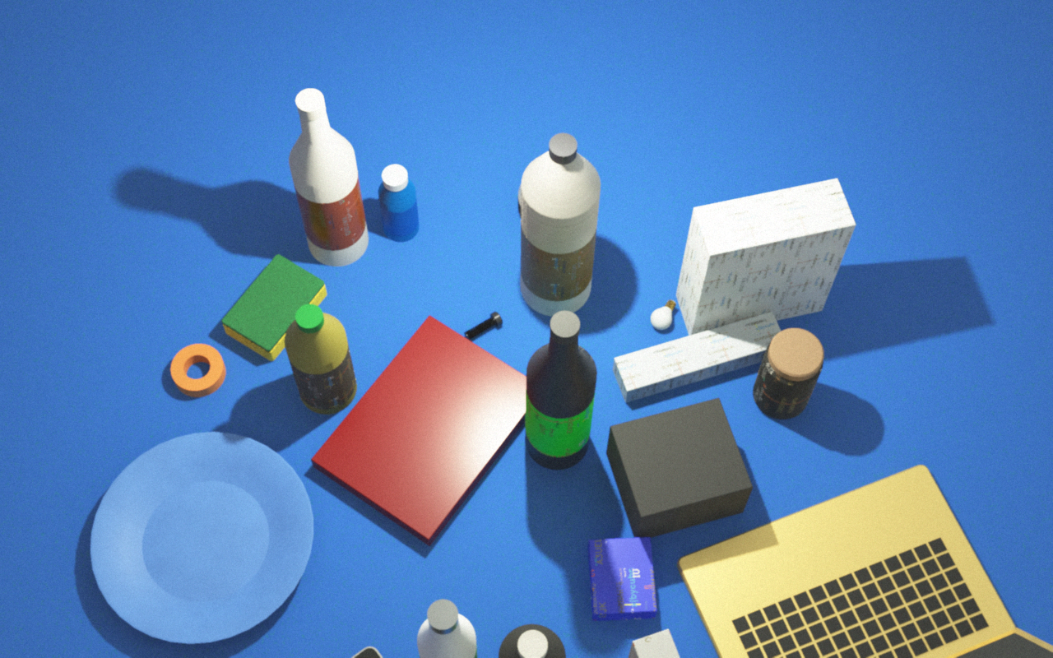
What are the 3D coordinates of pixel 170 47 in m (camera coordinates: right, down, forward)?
(-0.481, -0.381, 2.030)

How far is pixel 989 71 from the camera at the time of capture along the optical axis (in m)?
2.023

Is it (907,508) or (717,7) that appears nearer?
(907,508)

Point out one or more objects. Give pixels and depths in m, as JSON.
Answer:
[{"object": "bulb", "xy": [663, 316], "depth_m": 1.821}]

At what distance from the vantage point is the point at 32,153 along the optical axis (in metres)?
1.951

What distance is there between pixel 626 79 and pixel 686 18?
5.27 inches

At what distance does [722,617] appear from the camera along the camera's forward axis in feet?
5.467

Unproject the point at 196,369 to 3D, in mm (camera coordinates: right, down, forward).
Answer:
(-399, 49, 1812)

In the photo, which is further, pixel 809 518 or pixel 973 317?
pixel 973 317

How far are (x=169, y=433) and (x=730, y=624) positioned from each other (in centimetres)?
68.8

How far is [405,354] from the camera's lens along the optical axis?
179.6cm

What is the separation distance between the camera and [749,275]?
1.719m

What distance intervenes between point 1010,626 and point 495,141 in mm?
868

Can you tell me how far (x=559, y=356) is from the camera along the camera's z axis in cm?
153.9

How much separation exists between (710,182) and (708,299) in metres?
0.246

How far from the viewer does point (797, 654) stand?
1647 mm

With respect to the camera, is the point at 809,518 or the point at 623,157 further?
the point at 623,157

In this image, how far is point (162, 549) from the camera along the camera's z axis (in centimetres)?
170.5
